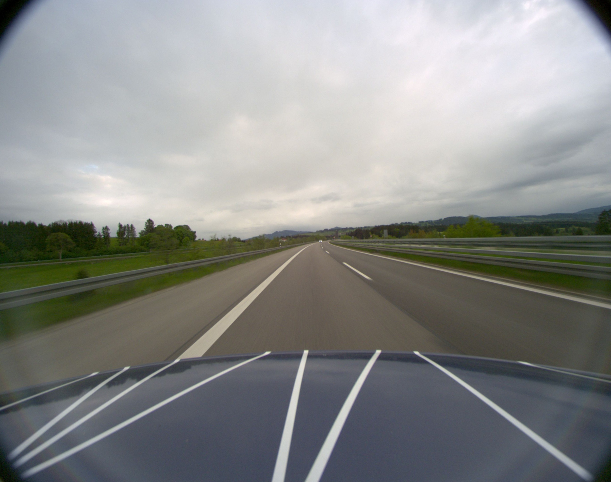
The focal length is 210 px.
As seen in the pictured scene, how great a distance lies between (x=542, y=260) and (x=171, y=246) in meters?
32.9

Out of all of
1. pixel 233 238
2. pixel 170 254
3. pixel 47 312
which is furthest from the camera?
pixel 233 238

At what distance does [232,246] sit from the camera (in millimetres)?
32981

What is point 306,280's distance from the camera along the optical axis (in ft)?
29.2

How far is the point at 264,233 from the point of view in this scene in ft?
178

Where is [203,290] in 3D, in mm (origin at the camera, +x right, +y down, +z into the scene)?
(-3679, 1691, 7668)

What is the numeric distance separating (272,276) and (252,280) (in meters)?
1.06

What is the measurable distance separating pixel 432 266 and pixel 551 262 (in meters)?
4.51

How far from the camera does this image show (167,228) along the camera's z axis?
27533 millimetres

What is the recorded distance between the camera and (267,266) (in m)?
14.4

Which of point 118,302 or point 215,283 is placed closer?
point 118,302

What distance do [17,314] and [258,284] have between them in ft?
18.5

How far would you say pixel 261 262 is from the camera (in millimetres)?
17470

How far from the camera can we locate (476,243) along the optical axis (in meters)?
12.6

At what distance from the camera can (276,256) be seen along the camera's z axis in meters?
23.0

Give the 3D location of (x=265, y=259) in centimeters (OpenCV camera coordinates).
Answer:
(-394, 152, 2045)

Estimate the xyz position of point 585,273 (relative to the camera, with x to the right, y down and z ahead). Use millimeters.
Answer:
(7074, 764, 5439)

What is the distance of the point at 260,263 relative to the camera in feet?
53.5

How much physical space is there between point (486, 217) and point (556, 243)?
1707 inches

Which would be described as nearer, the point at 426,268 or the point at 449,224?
the point at 426,268

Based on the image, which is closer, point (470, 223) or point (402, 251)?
point (402, 251)

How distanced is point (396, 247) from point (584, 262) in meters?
13.4

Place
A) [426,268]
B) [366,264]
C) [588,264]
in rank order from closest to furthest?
[588,264]
[426,268]
[366,264]
